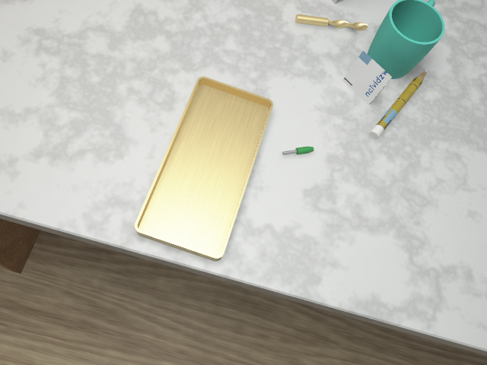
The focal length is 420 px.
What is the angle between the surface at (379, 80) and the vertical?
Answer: About 10°
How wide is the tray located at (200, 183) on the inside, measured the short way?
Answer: About 9.2 cm
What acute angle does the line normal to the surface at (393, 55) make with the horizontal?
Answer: About 3°
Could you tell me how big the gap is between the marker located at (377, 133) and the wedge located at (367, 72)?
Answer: About 2.2 cm
